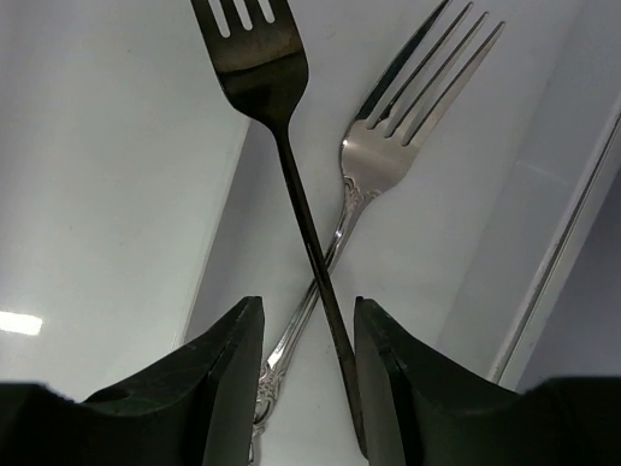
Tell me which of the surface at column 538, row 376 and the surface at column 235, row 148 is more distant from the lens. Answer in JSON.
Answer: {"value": "surface at column 538, row 376"}
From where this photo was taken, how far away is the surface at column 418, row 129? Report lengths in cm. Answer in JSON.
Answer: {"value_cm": 16.8}
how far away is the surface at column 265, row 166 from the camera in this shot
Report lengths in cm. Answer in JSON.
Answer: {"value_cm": 16.4}
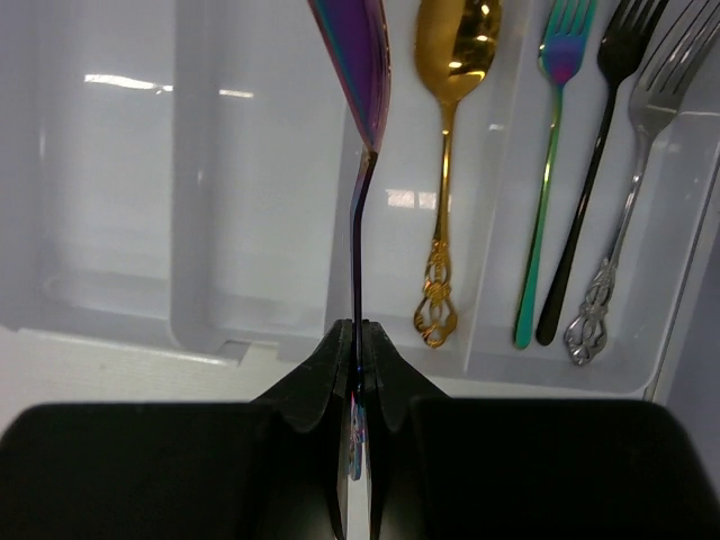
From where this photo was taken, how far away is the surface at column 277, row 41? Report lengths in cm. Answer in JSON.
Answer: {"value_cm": 23.1}
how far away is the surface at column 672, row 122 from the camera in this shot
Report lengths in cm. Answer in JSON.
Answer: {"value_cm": 23.9}
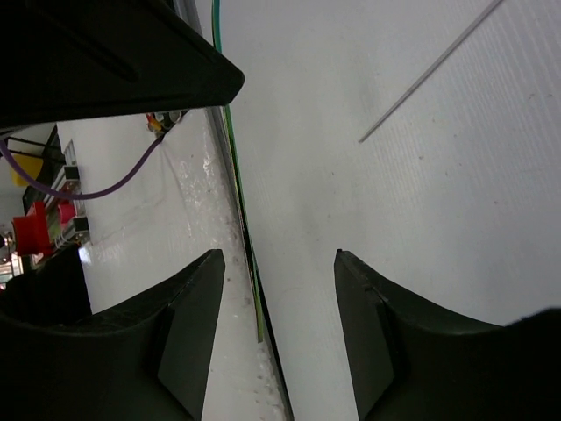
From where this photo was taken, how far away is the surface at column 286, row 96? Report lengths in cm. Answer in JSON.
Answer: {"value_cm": 31.2}
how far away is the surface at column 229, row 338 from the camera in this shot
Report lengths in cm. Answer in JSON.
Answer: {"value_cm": 40.1}
